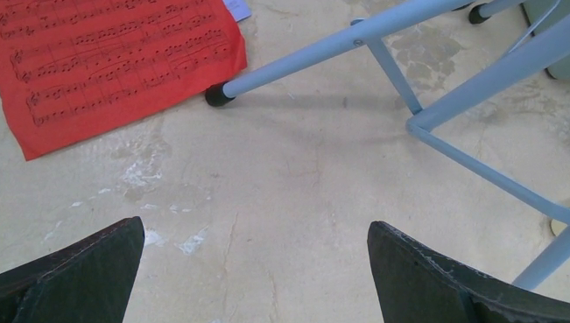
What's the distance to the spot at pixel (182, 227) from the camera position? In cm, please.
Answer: Depth: 31 cm.
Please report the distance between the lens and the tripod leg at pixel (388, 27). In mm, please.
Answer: The tripod leg at pixel (388, 27) sits about 208 mm away.
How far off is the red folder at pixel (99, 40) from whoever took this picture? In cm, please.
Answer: 33 cm or so.
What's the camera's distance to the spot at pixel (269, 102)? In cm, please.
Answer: Its depth is about 35 cm.
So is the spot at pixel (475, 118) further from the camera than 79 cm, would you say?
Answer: Nope.
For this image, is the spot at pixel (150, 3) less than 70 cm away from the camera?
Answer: Yep.
